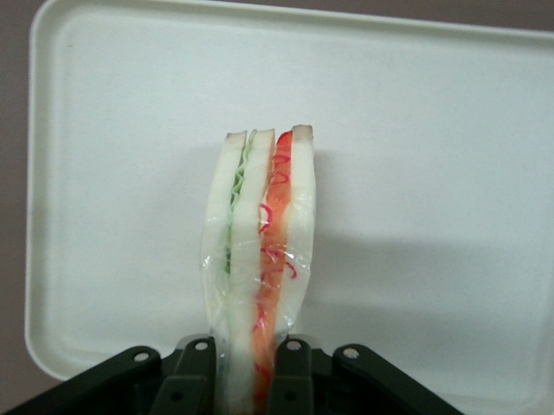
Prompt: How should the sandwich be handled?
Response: Grip gently to avoid squashing it

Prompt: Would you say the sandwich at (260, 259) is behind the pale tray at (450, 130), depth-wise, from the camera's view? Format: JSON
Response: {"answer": false}

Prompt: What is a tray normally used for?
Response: A tray is normally used for carrying or holding food and other items.

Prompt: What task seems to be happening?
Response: Picking up or placing a wrapped sandwich

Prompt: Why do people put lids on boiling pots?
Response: A lid keeps heat in so the water boils faster.

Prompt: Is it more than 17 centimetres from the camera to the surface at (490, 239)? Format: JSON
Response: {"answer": true}

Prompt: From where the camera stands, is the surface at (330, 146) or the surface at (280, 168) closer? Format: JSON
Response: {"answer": "surface at (280, 168)"}

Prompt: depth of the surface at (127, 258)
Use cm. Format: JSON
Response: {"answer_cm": 24.0}

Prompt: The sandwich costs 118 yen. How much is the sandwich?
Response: The sandwich costs 118 yen.

